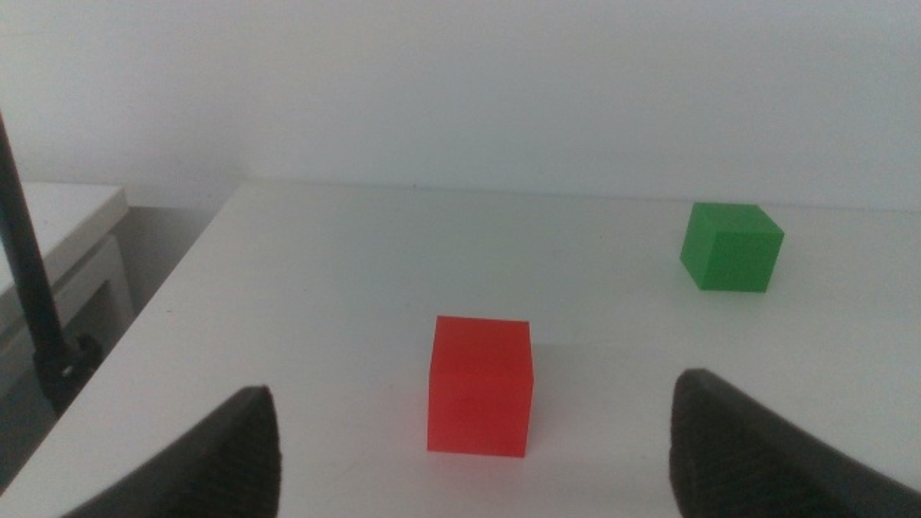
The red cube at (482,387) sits 8.2 inches from the gripper's fingertips.
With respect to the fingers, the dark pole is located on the left.
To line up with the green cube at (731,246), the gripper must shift right.
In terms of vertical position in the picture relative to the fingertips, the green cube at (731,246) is further up.
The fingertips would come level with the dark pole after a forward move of 11.7 inches.
